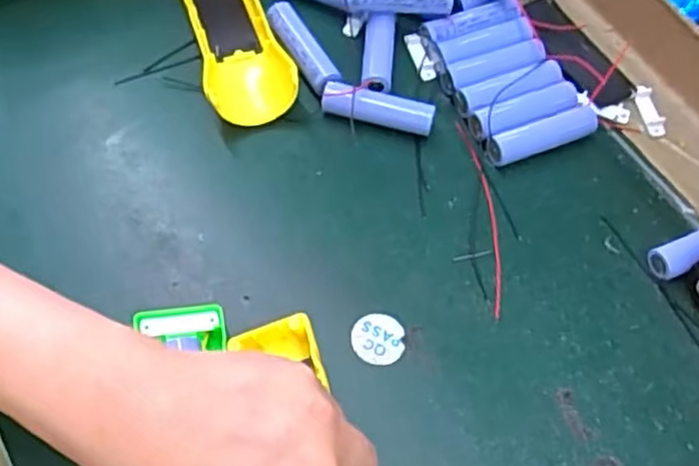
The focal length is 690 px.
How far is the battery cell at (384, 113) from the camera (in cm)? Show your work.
Endpoints: (321, 96), (433, 123)
Actual size ≈ 6.8 cm
Apparent size = √((433 − 321)² + (123 − 96)²) = 115 px
Distance = focal length × actual size ÷ apparent size = 690 × 6.8 ÷ 115 = 40.8 cm
